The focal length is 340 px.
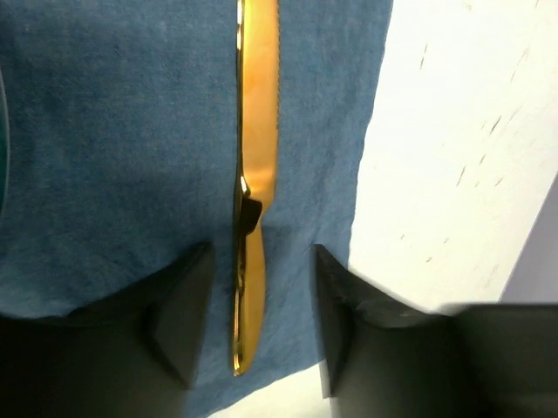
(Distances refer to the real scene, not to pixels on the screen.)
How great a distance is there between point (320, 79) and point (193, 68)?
0.056 m

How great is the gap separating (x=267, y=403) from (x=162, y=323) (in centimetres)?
17.0

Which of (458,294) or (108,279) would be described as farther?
(458,294)

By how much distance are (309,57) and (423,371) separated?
0.410ft

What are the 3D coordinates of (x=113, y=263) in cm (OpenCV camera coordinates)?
(-5.9, 1.9, 12.6)

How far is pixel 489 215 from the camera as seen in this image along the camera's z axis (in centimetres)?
29.6

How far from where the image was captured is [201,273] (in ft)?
0.429

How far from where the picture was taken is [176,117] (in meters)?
0.118

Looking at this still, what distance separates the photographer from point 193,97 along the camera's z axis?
11.9 cm

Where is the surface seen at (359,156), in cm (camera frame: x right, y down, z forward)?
(4.5, -2.9, 17.6)

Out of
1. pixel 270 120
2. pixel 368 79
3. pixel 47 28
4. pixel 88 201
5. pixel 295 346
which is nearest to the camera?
pixel 47 28

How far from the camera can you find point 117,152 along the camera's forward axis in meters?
0.112

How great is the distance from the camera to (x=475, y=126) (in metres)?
0.231

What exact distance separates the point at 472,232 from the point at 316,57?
23.0 cm

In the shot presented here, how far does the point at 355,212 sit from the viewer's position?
0.195 meters

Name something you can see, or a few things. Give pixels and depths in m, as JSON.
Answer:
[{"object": "gold knife", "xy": [259, 131], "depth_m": 0.137}]

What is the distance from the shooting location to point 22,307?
11.5cm

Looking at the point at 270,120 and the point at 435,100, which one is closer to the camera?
the point at 270,120
